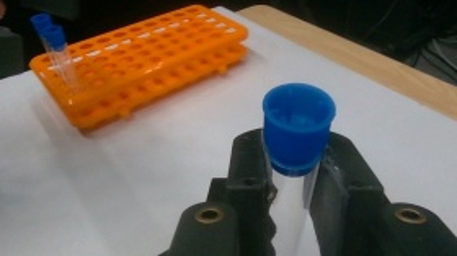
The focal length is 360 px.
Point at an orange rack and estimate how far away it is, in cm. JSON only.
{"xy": [142, 61], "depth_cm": 40.3}
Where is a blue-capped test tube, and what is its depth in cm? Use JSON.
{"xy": [299, 106], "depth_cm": 7.1}
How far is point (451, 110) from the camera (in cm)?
42.8
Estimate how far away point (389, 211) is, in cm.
7.0
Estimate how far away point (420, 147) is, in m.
0.35
